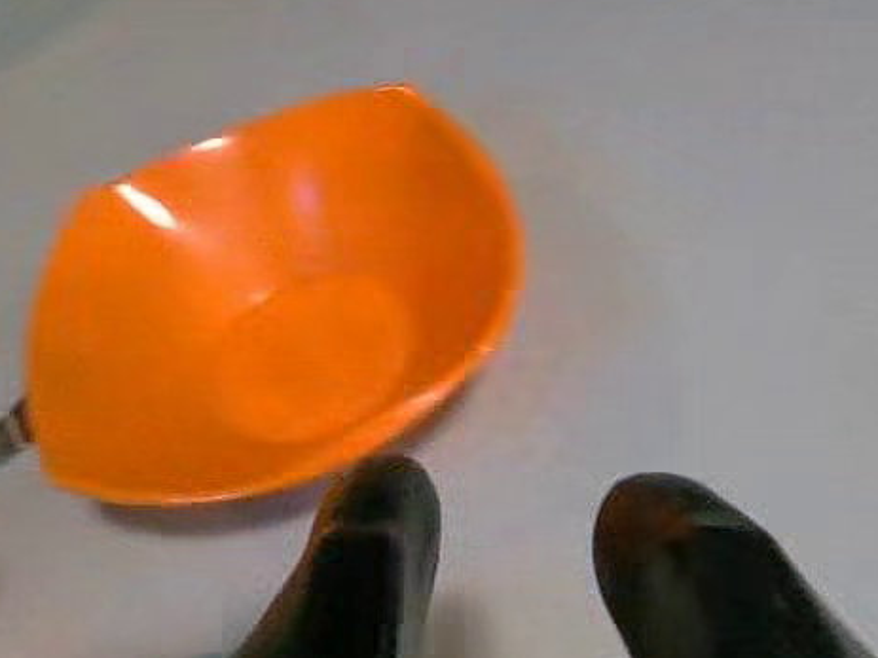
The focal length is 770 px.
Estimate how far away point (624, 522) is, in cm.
9.3
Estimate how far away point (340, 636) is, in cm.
6.2
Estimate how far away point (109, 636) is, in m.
0.263
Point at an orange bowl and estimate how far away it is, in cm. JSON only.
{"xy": [260, 304], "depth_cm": 33.0}
